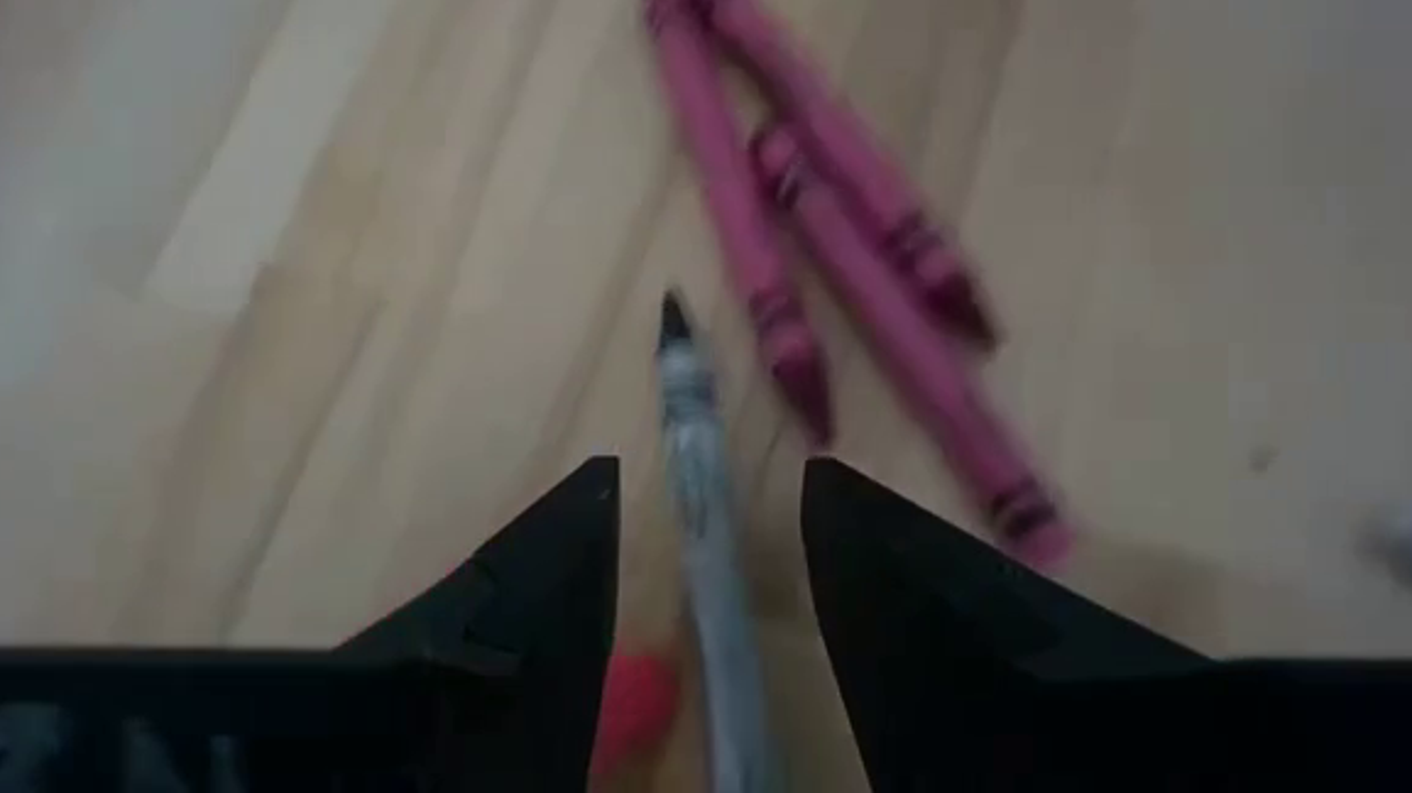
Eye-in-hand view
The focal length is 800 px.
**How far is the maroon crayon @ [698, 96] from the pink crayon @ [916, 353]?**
~2.2 inches

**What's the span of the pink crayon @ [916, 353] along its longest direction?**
~3.1 inches

